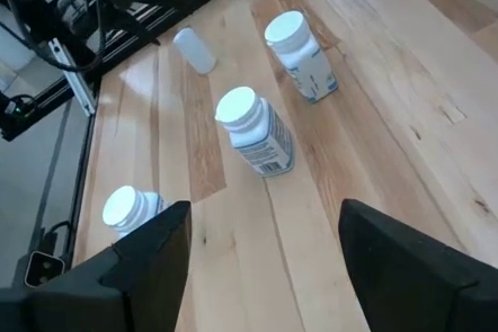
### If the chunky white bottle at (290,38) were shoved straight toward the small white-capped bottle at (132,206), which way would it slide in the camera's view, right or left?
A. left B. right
A

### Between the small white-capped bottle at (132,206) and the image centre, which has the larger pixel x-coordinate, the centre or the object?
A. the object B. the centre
B

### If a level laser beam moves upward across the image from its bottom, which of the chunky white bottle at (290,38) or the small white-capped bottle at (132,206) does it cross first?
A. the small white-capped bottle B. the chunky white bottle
A

